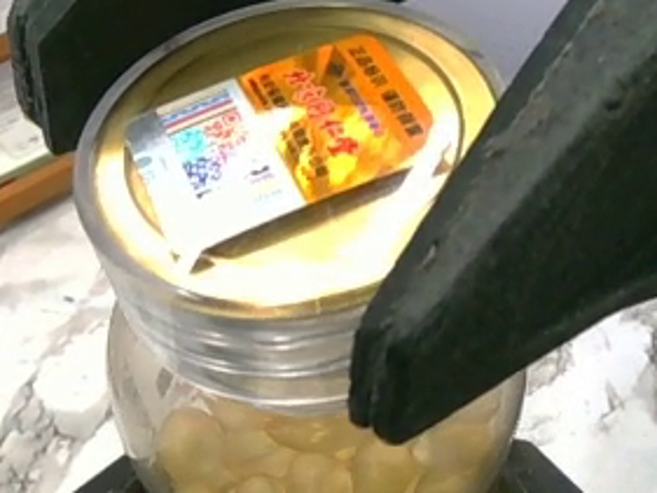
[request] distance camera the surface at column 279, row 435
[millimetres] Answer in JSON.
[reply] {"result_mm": 96}
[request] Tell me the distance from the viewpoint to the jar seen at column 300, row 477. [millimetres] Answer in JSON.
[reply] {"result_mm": 98}
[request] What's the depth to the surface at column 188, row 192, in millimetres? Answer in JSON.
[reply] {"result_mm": 79}
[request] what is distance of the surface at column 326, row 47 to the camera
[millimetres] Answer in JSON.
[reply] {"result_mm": 89}
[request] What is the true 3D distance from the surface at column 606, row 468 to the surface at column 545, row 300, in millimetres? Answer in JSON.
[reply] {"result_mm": 411}
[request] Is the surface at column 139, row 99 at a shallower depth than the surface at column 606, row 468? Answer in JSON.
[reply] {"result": true}
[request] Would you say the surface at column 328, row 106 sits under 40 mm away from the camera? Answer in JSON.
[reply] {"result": false}
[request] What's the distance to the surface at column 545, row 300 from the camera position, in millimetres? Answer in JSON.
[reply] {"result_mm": 69}
